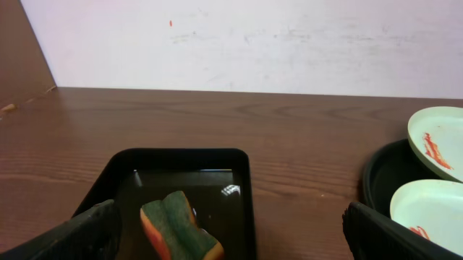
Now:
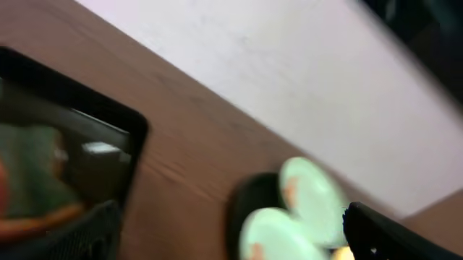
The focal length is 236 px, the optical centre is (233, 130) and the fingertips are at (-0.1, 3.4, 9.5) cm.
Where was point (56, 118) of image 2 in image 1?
[180, 183]
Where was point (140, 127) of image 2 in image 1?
[240, 160]
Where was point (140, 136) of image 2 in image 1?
[244, 166]
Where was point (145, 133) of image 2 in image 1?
[247, 162]
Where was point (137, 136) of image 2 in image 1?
[239, 169]
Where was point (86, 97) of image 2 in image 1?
[192, 158]
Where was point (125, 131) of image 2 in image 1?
[227, 169]
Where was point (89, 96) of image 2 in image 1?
[193, 156]
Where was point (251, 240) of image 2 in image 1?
[405, 226]
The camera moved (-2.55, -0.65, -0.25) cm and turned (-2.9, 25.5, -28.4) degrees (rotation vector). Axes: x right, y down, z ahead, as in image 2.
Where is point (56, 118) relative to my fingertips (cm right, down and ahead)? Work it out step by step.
Same point in image 1: (180, 183)
Lens distortion: small, but the parallax is too slight for a reliable depth
Depth by eye ≈ 26.5 cm
Right of the camera ≈ -20.3 cm
Down from the camera ≈ -1.3 cm
From the fingertips = (right, down, depth) - fingertips = (-20.3, -1.3, 26.5) - (-0.1, 3.4, 9.5) = (-20.2, -4.7, 17.0) cm
Would closing now pinch that exact spot? no
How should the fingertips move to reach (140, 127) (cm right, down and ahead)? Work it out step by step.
Same point in image 1: (240, 160)
Lens distortion: small
Without the rotation = (240, 160) rotated by (2.9, -25.5, 28.4) degrees = (119, 123)
Parallax in x = 119 - 140 = -21 px
Pixels from centre = 119 - 233 = -114 px
Depth = (focal length · move right - pixels from centre · move ahead) / parallax = (236 · (-2.55) - (-114) · (-0.25)) / (-21) = (-601.8 - 28.5) / (-21) = -630.3 / (-21) = 30.0 cm
Right of the camera = (x - centre x) · depth / focal length = (140 - 233) · 30.0 / 236 = -11.8 cm
Down from the camera = (y - centre y) · depth / focal length = (127 - 130) · 30.0 / 236 = -0.4 cm
From the fingertips = (right, down, depth) - fingertips = (-11.8, -0.4, 30.0) - (-0.1, 3.4, 9.5) = (-11.7, -3.8, 20.5) cm
Would closing now pinch that exact spot? no
